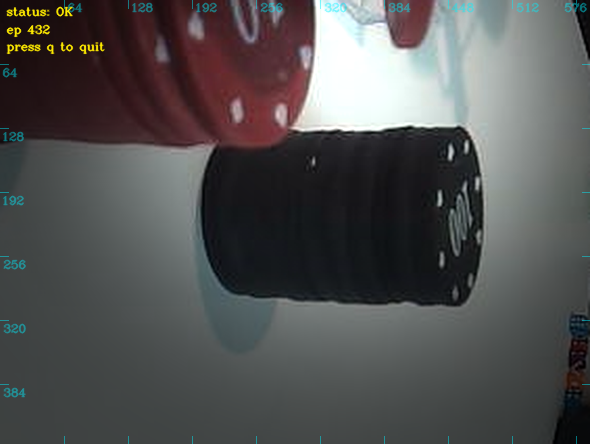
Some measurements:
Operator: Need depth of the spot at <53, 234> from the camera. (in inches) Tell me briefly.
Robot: The depth is 6.5 inches.
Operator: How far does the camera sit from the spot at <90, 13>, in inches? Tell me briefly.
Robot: Somewhere near 4.1 inches.
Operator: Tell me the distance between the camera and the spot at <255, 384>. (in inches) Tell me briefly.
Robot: Its depth is about 9.1 inches.
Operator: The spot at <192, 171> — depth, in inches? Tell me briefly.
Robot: I'd say 8.1 inches.
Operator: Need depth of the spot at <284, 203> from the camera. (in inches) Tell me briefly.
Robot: 7.8 inches, roughly.
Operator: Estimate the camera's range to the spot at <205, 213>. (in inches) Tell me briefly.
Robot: That's 8.1 inches.
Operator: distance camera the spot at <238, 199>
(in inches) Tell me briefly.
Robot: It's 8.0 inches away.
